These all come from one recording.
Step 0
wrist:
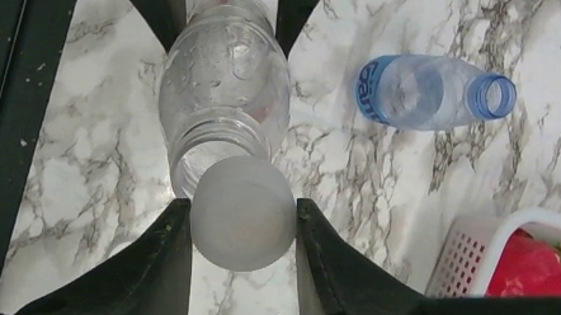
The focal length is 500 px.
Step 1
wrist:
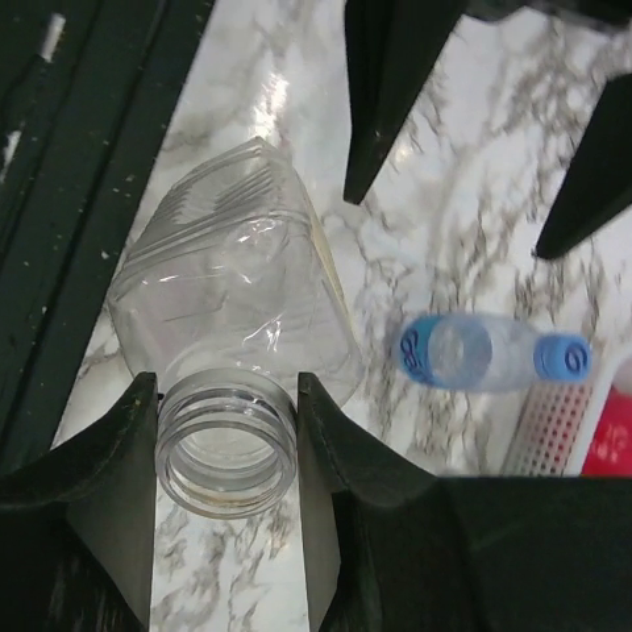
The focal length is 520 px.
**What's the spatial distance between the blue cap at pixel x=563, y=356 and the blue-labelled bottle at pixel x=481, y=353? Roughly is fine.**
6 centimeters

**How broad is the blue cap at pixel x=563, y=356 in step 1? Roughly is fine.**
3 centimeters

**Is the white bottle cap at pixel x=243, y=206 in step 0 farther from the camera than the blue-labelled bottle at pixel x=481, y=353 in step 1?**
no

